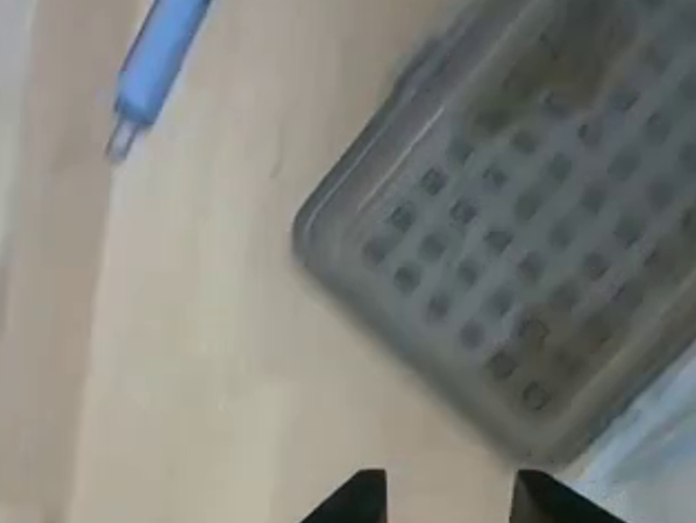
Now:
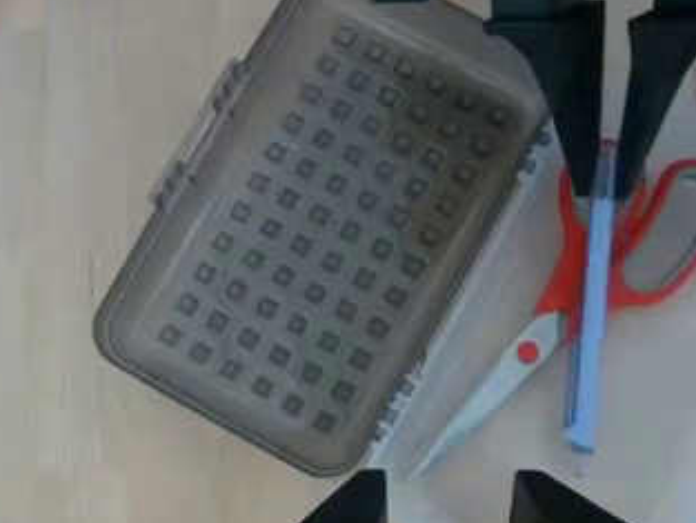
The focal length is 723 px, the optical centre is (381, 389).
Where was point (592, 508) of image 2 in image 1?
on the gripper
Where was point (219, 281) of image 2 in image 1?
[446, 195]
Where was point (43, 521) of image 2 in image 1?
[190, 428]
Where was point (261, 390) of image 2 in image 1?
[468, 339]
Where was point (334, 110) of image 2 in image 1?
out of view
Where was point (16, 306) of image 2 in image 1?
[194, 169]
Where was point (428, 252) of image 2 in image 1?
out of view
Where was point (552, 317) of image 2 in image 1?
out of view
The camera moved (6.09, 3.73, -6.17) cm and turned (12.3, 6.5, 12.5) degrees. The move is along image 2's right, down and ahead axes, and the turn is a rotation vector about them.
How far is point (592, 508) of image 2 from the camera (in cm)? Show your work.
Same point in image 1: it moves with the camera, so can't triangulate
Estimated depth ≈ 9.1 cm
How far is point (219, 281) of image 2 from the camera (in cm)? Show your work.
Same point in image 1: (446, 195)
Lens distortion: small
Without the rotation = (446, 195) rotated by (-12.3, -6.5, -12.5) degrees = (338, 353)
Disparity in x = 338 − 219 = 119 px
Pixels from centre = 338 − 381 = -43 px
Depth = (focal length × move right − pixels from centre × move ahead) ÷ disparity = (723 × 6.09 − (-43) × (-6.17)) ÷ 119 = (4403.07 − 265.31) ÷ 119 = 4137.76 ÷ 119 = 34.8 cm
